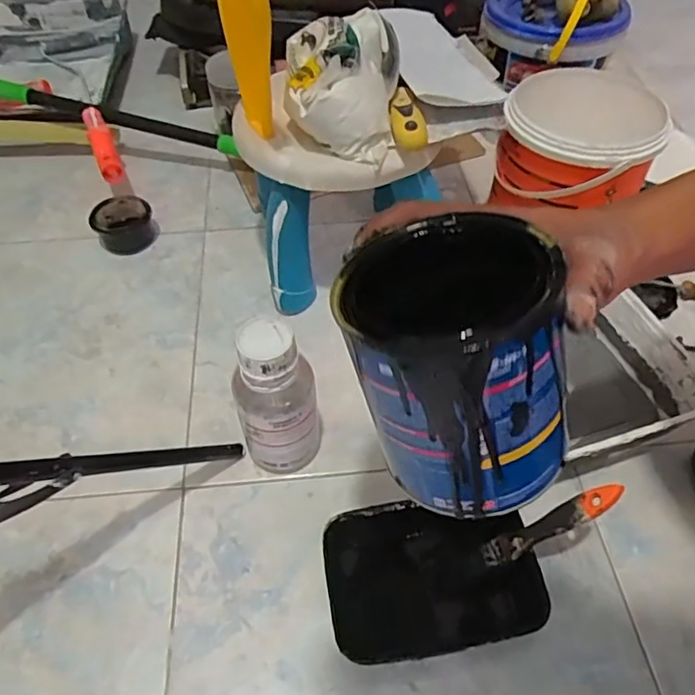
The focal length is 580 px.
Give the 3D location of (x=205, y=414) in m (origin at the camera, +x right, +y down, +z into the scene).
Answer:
(-0.153, 0.072, 0.623)

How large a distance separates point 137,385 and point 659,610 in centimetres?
55.9

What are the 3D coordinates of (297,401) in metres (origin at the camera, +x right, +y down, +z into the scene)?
(-0.044, 0.048, 0.509)

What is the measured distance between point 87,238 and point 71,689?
56.8 cm

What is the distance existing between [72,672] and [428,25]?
81.2cm

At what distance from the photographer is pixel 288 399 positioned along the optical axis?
0.505m

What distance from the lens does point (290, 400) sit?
505 mm

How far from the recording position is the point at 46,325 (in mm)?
711

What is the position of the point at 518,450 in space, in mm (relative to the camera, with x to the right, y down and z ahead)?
(84, 51, 285)

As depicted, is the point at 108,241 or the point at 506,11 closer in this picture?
the point at 108,241

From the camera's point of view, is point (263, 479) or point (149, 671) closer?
point (149, 671)

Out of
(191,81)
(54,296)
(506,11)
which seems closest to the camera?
(54,296)

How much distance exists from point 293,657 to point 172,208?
24.37 inches

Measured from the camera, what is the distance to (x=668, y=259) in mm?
348

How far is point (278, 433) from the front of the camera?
0.520 metres

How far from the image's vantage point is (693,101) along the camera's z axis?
39.91 inches

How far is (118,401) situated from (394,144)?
403 millimetres

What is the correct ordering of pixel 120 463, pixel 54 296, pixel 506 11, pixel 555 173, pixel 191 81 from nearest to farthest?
pixel 120 463 < pixel 555 173 < pixel 54 296 < pixel 506 11 < pixel 191 81

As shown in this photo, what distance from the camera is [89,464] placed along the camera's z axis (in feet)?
1.432

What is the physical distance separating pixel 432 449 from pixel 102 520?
0.402 meters

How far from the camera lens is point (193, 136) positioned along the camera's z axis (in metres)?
0.862

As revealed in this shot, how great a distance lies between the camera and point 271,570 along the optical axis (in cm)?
52.4

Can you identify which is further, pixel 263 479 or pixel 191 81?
pixel 191 81
